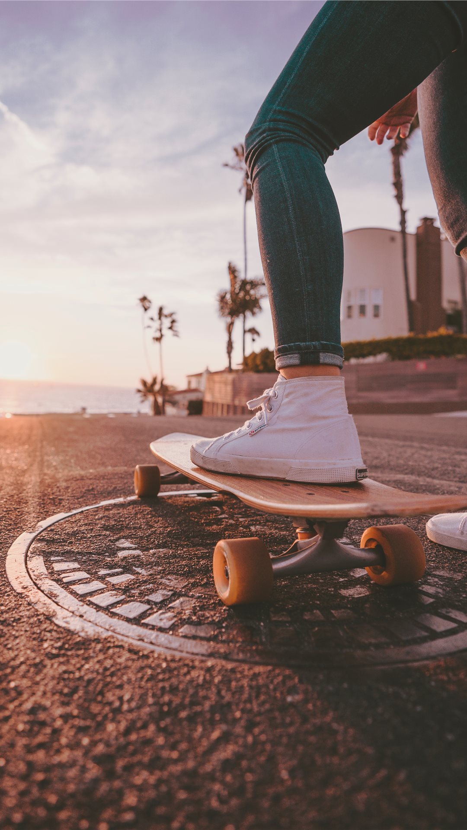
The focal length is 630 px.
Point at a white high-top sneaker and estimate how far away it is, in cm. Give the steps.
Location: (292, 436)
Edges: (190, 455), (353, 425)
Span in pixels = sqrt((353 - 190)^2 + (455 - 425)^2) = 166 px
Physical span: about 23.8 cm
Depth = focal length * physical span / span in pixels = 630 * 23.8 / 166 = 90.3 cm
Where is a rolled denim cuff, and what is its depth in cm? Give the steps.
Location: (309, 354)
Edges: (274, 355), (343, 353)
Span in pixels = sqrt((343 - 274)^2 + (355 - 353)^2) = 69 px
Physical span: about 10.0 cm
Depth = focal length * physical span / span in pixels = 630 * 10.0 / 69 = 91.3 cm
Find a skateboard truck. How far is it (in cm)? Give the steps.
Location: (324, 550)
Edges: (271, 558), (382, 550)
Span in pixels = sqrt((382 - 271)^2 + (558 - 550)^2) = 111 px
Physical span: about 14.7 cm
Depth = focal length * physical span / span in pixels = 630 * 14.7 / 111 = 83.4 cm
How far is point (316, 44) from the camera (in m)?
0.92
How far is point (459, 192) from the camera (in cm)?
113.8
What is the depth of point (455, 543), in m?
1.05
